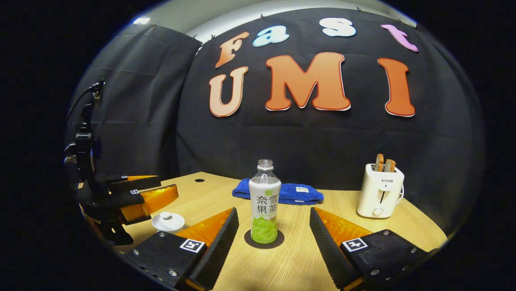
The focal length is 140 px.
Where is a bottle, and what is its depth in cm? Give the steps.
Position in the image: (264, 202)
Edges: (251, 201), (278, 201)
Size in pixels = 278 - 251 = 27 px
Actual size: about 4.5 cm
Distance from the camera = focal length * actual size / size in pixels = 140 * 4.5 / 27 = 23.3 cm
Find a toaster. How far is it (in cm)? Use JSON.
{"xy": [380, 190], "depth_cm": 26.0}
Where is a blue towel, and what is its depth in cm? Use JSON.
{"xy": [294, 194], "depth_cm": 45.6}
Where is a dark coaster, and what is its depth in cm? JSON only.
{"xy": [266, 246], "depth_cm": 22.4}
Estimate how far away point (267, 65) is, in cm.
55.9
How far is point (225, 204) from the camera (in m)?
0.418
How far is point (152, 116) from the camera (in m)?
0.664
